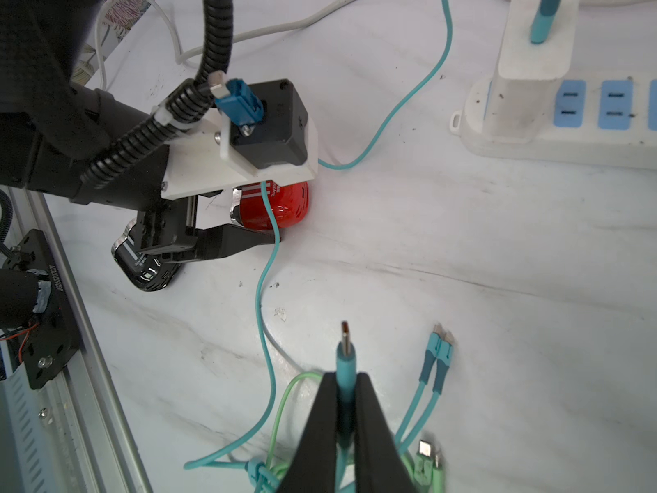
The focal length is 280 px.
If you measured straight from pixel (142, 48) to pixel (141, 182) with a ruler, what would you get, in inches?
around 15.9 in
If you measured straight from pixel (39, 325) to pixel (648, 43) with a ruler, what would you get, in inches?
around 25.3 in
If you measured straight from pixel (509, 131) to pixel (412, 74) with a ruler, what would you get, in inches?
around 4.8 in
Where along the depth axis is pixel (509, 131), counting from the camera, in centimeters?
around 16.7 cm
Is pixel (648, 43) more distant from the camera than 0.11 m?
yes
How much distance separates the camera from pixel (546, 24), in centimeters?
around 12.4 cm
